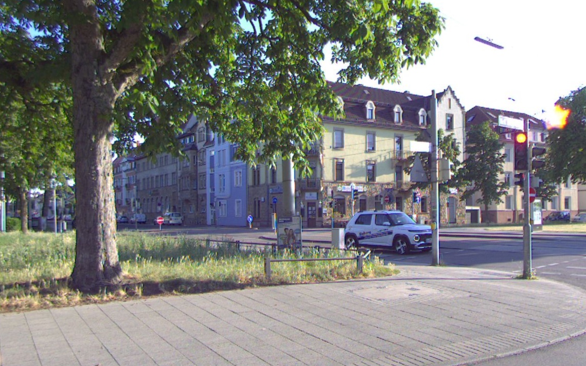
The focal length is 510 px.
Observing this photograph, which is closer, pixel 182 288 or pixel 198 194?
pixel 182 288

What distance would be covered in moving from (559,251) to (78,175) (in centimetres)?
1443

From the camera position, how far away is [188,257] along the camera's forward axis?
12.5 meters

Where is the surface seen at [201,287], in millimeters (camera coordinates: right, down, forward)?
(-1452, 1612, 8076)

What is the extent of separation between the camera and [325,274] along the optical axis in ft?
31.2

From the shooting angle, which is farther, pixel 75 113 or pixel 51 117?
pixel 51 117

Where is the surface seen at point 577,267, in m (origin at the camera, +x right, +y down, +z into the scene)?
(7.22, 2.05, 12.57)

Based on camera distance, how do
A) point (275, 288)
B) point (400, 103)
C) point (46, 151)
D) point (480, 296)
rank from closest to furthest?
point (480, 296) → point (275, 288) → point (46, 151) → point (400, 103)

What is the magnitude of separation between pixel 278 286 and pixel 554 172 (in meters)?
62.2

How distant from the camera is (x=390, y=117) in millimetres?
61565

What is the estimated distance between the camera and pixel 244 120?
12536 millimetres

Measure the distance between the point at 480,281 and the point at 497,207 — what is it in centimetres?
6664

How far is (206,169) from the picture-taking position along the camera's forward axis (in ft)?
253

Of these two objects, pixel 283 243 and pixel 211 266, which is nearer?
pixel 211 266

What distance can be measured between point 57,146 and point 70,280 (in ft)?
24.0

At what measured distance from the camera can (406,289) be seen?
8276 mm

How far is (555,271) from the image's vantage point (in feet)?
38.6

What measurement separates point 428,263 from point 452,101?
58237mm

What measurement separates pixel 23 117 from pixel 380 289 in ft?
30.9

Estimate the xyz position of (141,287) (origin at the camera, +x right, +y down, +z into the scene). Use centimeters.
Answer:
(-233, 154, 780)

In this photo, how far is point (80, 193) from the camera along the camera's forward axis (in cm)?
786

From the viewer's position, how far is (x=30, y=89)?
10.7m

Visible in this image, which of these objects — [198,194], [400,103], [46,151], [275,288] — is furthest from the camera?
[198,194]
